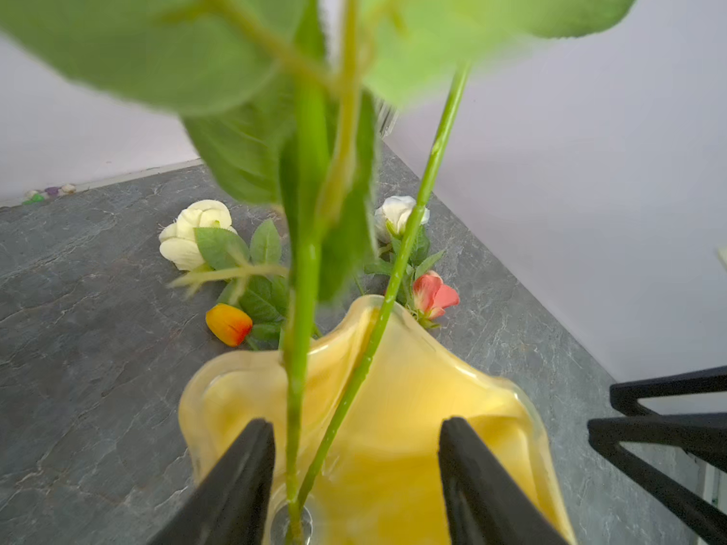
### Align with the orange tulip at column 229, row 322: left or right?
Left.

### Could you estimate how far the white rose at column 207, row 214 is from the fingertips of the gripper?
Approx. 31.9 cm.

